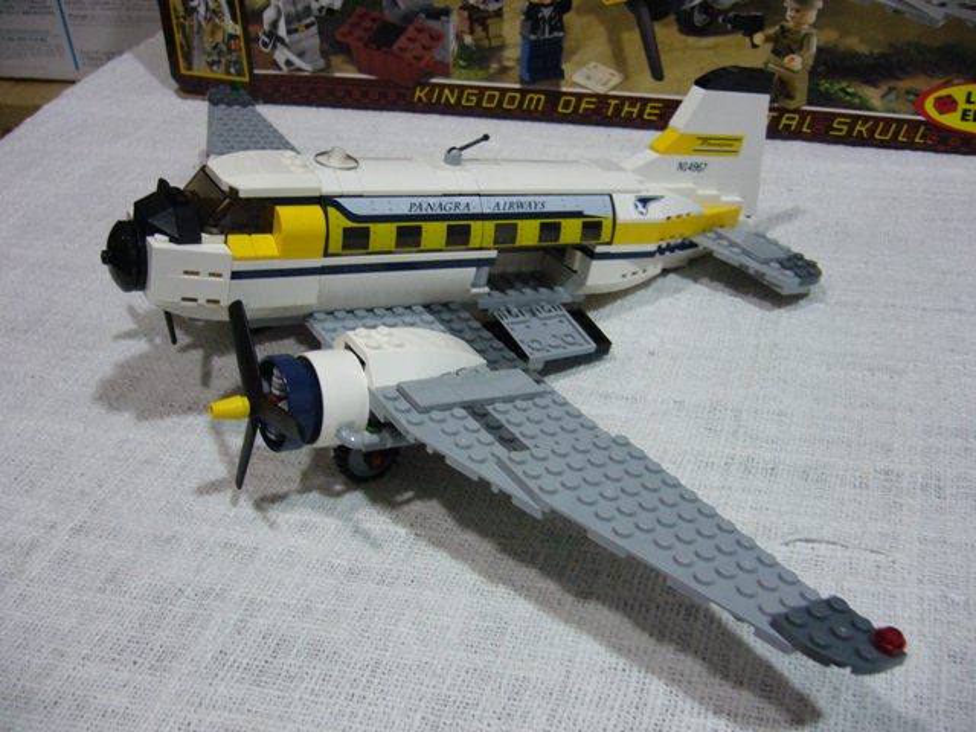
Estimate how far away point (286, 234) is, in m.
0.33
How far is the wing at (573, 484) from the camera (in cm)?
29.7
